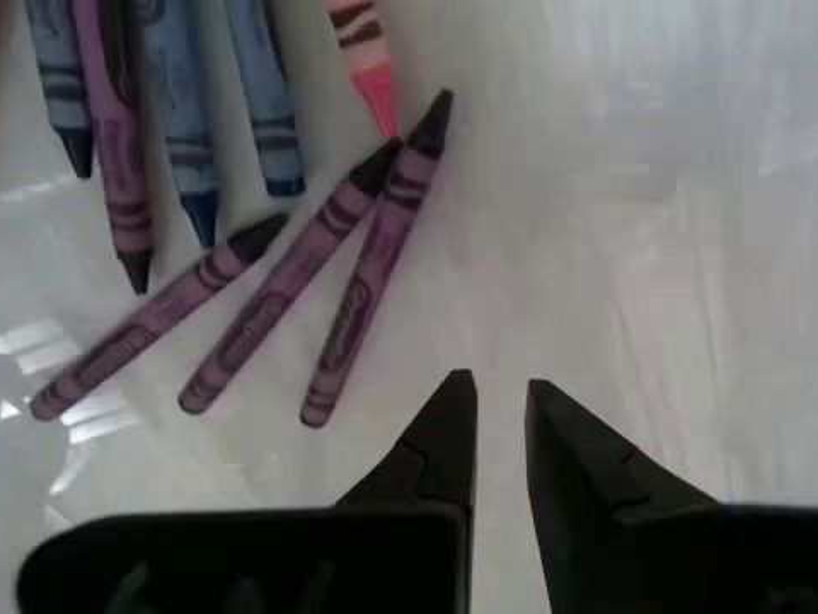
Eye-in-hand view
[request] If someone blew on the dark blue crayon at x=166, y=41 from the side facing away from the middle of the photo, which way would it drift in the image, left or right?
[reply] right
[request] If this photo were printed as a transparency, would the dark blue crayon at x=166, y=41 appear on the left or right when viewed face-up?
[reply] left
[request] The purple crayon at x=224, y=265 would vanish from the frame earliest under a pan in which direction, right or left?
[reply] right
